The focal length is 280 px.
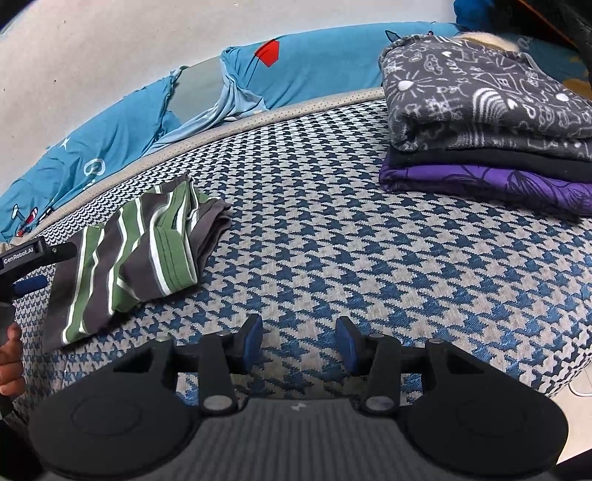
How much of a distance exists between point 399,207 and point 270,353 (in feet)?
0.571

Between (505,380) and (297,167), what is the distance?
1.086 feet

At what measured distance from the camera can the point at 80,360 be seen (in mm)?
206

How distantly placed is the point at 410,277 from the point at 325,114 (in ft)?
1.255

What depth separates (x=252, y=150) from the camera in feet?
1.340

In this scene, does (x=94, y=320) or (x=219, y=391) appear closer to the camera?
(x=219, y=391)

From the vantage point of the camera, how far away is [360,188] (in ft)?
0.927

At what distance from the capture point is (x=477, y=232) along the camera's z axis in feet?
0.653

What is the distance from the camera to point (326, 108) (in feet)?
1.566

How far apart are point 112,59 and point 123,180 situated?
32.8 centimetres

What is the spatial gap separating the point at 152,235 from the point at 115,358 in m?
0.121

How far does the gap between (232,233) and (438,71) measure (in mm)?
280

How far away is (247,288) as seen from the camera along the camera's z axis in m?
0.222

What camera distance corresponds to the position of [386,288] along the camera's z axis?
190mm

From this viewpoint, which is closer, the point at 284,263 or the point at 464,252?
the point at 464,252

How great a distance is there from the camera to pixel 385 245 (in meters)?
0.216

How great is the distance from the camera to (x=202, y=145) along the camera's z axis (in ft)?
1.616

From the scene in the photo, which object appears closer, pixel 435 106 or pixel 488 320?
pixel 488 320

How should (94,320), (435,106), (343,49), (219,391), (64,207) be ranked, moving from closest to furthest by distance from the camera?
1. (219,391)
2. (435,106)
3. (94,320)
4. (343,49)
5. (64,207)

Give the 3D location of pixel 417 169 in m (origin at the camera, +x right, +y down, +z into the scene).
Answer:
(0.112, -0.082, 0.233)

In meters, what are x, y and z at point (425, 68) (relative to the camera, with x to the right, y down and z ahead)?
(0.134, -0.197, 0.216)

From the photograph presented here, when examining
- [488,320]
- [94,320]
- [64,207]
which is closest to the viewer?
[488,320]

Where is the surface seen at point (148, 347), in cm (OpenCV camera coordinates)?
(-4.9, 3.0, 7.8)
